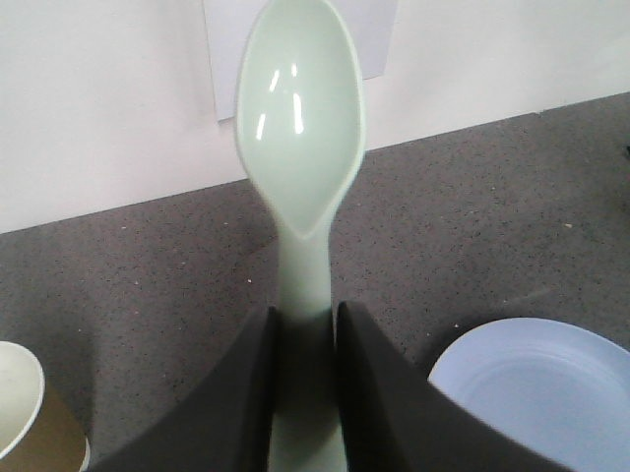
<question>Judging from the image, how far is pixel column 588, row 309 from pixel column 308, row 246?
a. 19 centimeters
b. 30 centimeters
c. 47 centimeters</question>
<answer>c</answer>
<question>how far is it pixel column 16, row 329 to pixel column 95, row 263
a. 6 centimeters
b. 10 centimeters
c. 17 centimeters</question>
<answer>b</answer>
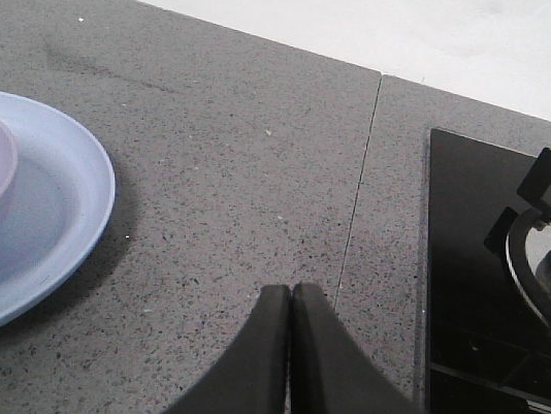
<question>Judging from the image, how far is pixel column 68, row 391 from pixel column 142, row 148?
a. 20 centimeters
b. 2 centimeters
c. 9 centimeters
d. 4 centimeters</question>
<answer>a</answer>
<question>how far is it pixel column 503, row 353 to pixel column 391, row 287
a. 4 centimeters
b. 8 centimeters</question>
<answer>b</answer>
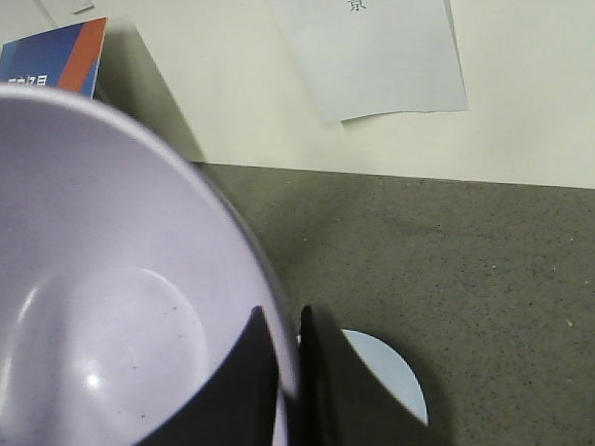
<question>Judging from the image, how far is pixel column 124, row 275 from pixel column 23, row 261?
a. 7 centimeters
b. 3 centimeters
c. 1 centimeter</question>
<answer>b</answer>
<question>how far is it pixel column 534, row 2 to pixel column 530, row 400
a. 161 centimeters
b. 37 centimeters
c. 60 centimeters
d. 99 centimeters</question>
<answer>b</answer>
